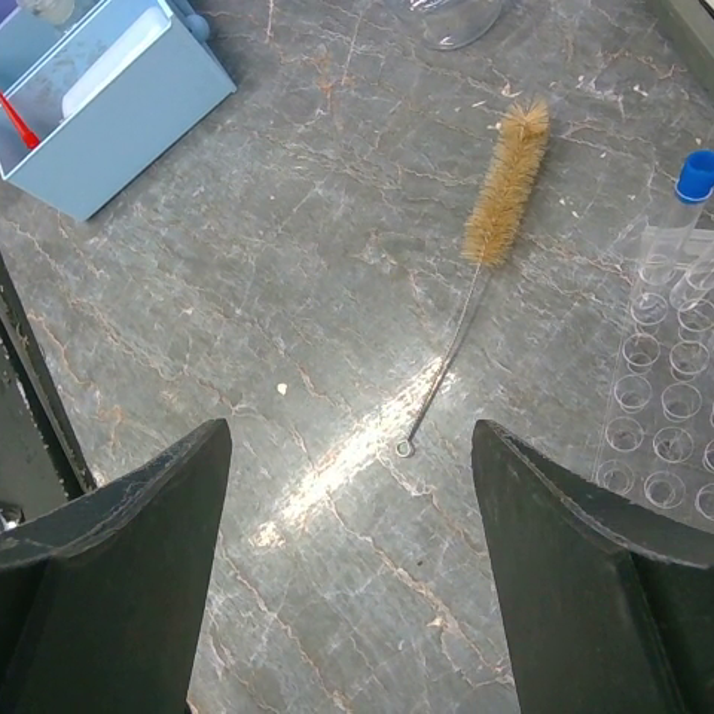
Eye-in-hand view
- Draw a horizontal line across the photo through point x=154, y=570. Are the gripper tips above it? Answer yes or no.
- yes
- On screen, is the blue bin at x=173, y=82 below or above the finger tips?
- above
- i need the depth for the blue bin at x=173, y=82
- 412 mm
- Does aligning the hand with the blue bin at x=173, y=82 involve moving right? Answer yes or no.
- no
